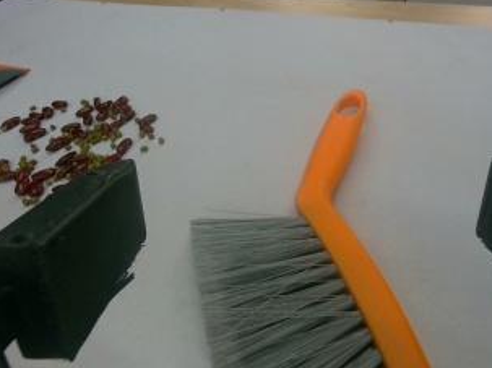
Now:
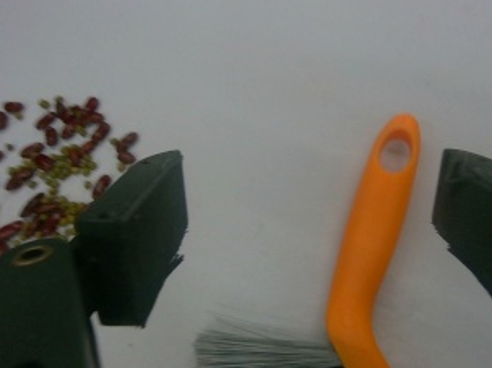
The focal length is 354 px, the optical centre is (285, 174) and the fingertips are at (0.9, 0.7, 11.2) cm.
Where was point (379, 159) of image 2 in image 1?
[337, 112]
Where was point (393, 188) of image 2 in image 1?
[347, 122]
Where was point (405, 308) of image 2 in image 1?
[360, 200]
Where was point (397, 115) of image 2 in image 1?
[351, 89]
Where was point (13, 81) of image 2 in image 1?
[62, 90]
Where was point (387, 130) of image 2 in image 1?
[344, 96]
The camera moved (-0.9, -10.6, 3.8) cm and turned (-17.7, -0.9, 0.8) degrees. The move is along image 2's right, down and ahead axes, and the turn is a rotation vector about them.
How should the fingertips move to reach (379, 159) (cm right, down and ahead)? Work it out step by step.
Same point in image 1: (337, 112)
Lens distortion: small
With the camera's turn undone = (337, 112) rotated by (17.7, 0.9, -0.8) degrees = (347, -13)
Parallax in y = -13 - 159 = -172 px
Pixels from centre = -13 - 174 = -187 px
Depth = (focal length · move down - pixels from centre · move ahead) / parallax = (354 · (-10.6) - (-187) · 3.8) / (-172) = (-3752.4 - (-710.6)) / (-172) = -3041.8 / (-172) = 17.7 cm
Right of the camera = (x - centre x) · depth / focal length = (379 - 285) · 17.7 / 354 = 4.7 cm
Down from the camera = (y - centre y) · depth / focal length = (159 - 174) · 17.7 / 354 = -0.8 cm
From the fingertips = (right, down, depth) - fingertips = (4.7, -0.8, 17.7) - (0.9, 0.7, 11.2) = (3.8, -1.5, 6.5) cm
Is that point where the fingertips would close? no
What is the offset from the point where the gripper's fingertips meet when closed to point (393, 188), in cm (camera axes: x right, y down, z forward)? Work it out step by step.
Same point in image 1: (347, 122)
Lens distortion: small
With the camera's turn undone = (347, 122) rotated by (17.7, 0.9, -0.8) degrees = (358, -1)
Parallax in y = -1 - 188 = -189 px
Pixels from centre = -1 - 174 = -175 px
Depth = (focal length · move down - pixels from centre · move ahead) / parallax = (354 · (-10.6) - (-175) · 3.8) / (-189) = (-3752.4 - (-665)) / (-189) = -3087.4 / (-189) = 16.3 cm
Right of the camera = (x - centre x) · depth / focal length = (393 - 285) · 16.3 / 354 = 5.0 cm
Down from the camera = (y - centre y) · depth / focal length = (188 - 174) · 16.3 / 354 = 0.6 cm
From the fingertips = (right, down, depth) - fingertips = (5.0, 0.6, 16.3) - (0.9, 0.7, 11.2) = (4.1, -0.1, 5.1) cm
Is that point where the fingertips would close? no
